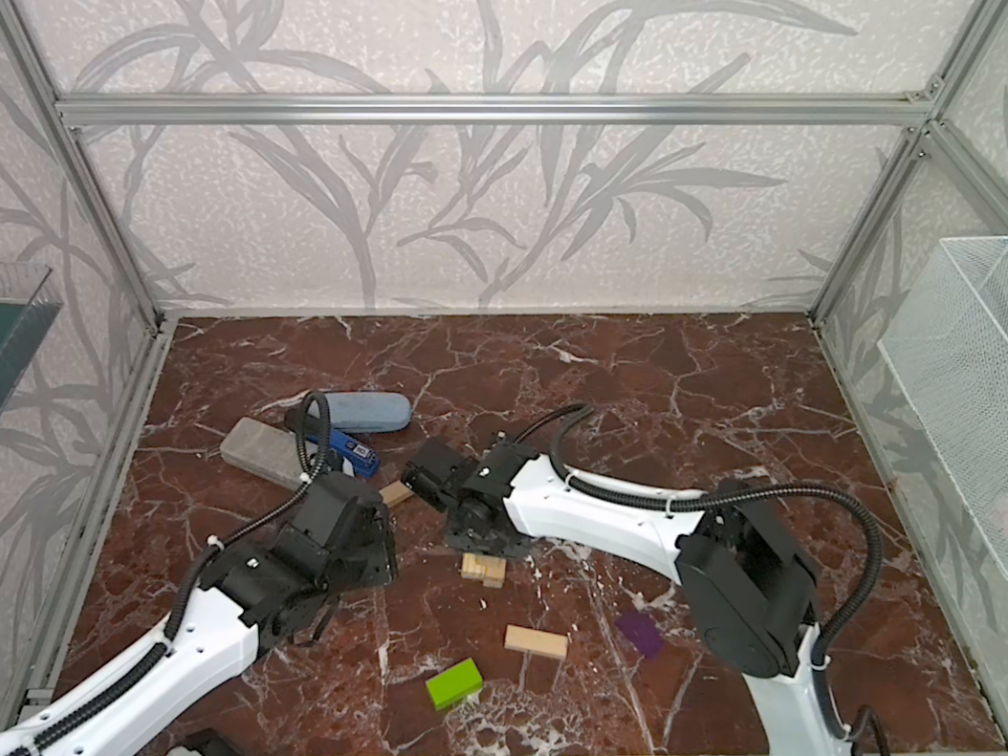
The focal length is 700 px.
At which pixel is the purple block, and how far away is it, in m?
(648, 637), 0.879 m
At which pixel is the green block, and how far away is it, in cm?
(459, 682), 82.6 cm
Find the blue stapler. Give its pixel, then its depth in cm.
(307, 425), 103.9 cm
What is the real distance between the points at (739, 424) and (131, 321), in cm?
103.8
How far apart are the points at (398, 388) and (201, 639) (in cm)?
65.4
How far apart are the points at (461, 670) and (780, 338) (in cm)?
78.3
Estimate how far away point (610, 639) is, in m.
0.878
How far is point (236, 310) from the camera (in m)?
1.277
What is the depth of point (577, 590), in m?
0.920
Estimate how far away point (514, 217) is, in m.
1.139
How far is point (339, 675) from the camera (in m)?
0.852
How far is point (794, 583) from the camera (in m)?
0.543
